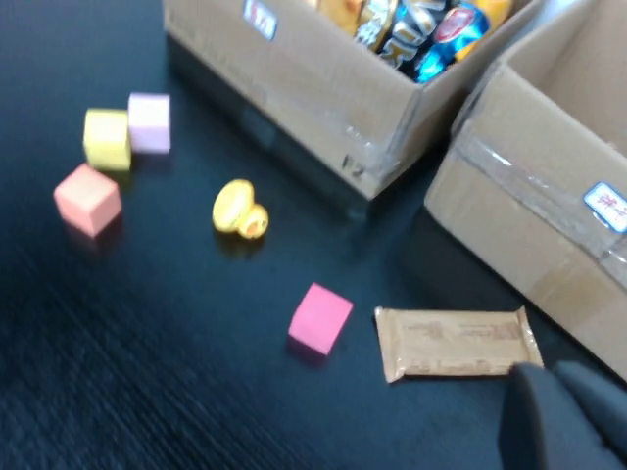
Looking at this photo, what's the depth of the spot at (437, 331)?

Approx. 52.1 centimetres

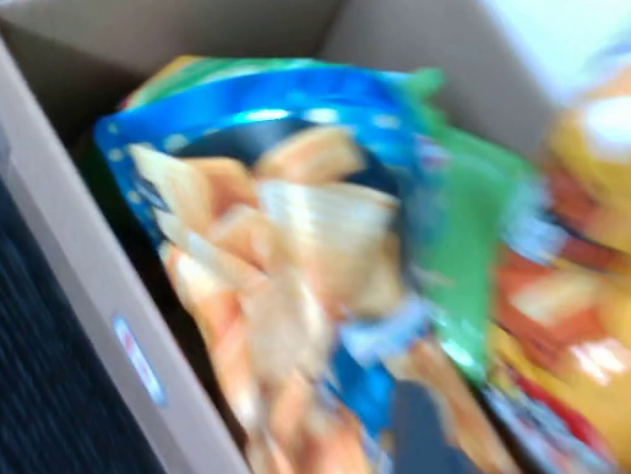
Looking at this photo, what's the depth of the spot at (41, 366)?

Approx. 35.8 centimetres

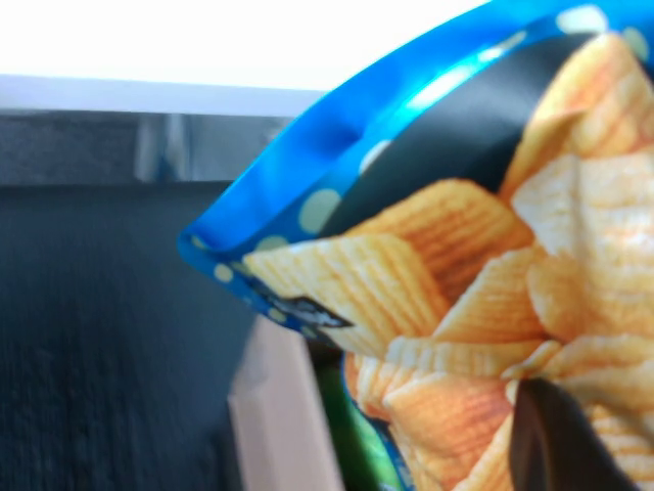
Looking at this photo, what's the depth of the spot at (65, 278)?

Approx. 42.1 centimetres

